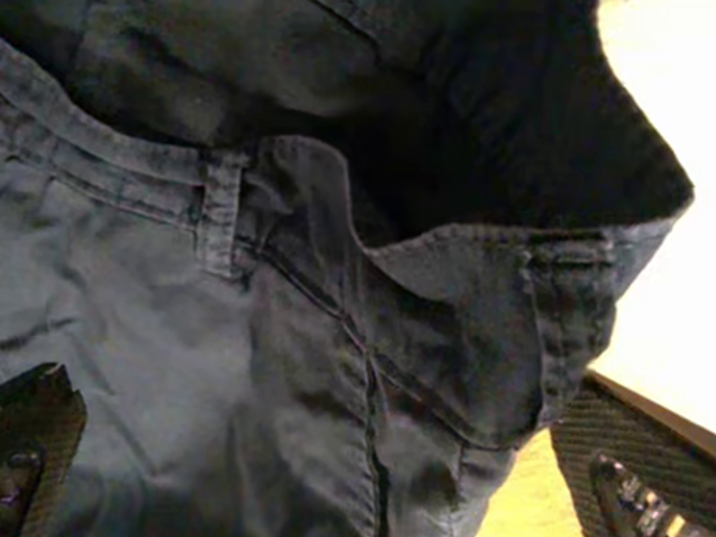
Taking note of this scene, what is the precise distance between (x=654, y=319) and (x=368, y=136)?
0.392 feet

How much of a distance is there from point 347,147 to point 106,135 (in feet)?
0.242

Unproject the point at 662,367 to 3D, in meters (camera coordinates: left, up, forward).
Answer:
(-0.111, -0.036, 0.194)

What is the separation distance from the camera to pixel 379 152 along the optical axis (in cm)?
14.8

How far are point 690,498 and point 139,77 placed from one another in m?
0.157

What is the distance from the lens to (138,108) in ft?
0.487

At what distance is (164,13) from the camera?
0.137 m

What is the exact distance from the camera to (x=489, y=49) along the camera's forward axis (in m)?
0.131

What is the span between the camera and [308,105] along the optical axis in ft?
0.475

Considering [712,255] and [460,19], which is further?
[712,255]

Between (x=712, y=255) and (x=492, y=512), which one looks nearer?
(x=712, y=255)

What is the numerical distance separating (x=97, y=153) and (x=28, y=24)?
40mm

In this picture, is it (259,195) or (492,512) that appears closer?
(259,195)

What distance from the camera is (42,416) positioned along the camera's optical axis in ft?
0.260

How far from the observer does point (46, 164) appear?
155 mm

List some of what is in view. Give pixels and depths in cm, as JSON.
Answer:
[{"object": "belt-looped waistband", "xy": [226, 191], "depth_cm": 15.5}]

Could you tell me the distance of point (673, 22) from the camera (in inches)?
5.37

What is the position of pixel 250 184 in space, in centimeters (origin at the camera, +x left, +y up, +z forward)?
(3.4, 2.6, 15.5)
